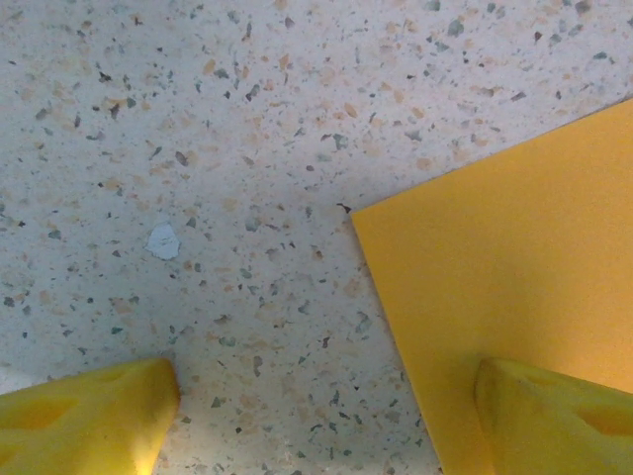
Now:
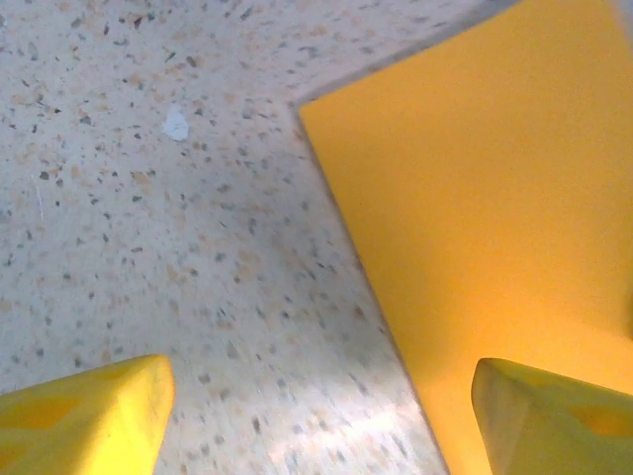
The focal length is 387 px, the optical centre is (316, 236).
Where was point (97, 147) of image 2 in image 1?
[69, 268]
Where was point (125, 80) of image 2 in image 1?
[100, 184]
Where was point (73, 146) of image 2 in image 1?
[41, 267]
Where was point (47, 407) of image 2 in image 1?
on the gripper
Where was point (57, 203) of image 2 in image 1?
[25, 334]
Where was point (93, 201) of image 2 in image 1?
[66, 332]
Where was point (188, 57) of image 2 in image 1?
[177, 153]
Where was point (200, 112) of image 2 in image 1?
[192, 223]
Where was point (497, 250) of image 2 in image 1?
hidden
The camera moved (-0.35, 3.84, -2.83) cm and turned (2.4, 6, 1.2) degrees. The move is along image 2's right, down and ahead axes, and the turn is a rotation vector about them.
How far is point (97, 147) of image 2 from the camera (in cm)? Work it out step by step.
In image 1: (69, 268)
Lens distortion: small
Without the rotation = (69, 268) rotated by (-2.4, -6, -1.2) degrees = (7, 294)
Shift in y = 294 - 147 = 147 px
Pixels from centre = 294 - 236 = 58 px
Depth = (focal length · move down - pixels from centre · move ahead) / shift = (387 · 3.84 - 58 · (-2.83)) / 147 = (1486.08 - (-164.14)) / 147 = 1650.22 / 147 = 11.2 cm
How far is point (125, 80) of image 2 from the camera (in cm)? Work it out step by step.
In image 1: (100, 184)
Lens distortion: small
Without the rotation = (100, 184) rotated by (-2.4, -6, -1.2) degrees = (44, 203)
Shift in y = 203 - 80 = 123 px
Pixels from centre = 203 - 236 = -33 px
Depth = (focal length · move down - pixels from centre · move ahead) / shift = (387 · 3.84 - (-33) · (-2.83)) / 123 = (1486.08 - 93.39) / 123 = 1392.69 / 123 = 11.3 cm
